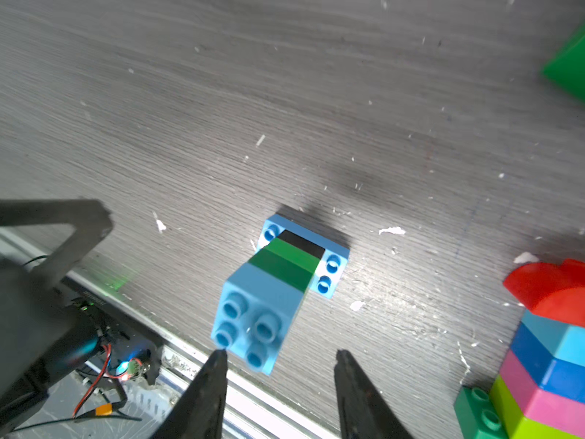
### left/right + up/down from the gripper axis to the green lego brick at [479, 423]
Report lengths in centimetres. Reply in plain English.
The alignment correction needed for the green lego brick at [479, 423] in the gripper's own frame is 11.9 cm right and 8.2 cm down.

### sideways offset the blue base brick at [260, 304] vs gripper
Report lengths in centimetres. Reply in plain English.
The TCP must translate sideways to align with the blue base brick at [260, 304], by 1.1 cm left.

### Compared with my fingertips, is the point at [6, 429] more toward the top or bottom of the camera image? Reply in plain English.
The point at [6, 429] is closer to the bottom edge than the fingertips.

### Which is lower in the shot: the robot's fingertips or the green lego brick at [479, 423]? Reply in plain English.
In the shot, the green lego brick at [479, 423] appears lower than the robot's fingertips.

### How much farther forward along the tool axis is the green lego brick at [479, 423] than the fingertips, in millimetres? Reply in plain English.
The remaining forward travel before the fingers are even with the green lego brick at [479, 423] is 22 mm.

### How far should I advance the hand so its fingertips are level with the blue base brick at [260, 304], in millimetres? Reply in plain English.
The approach depth from the fingertips to the blue base brick at [260, 304] is about 15 mm.

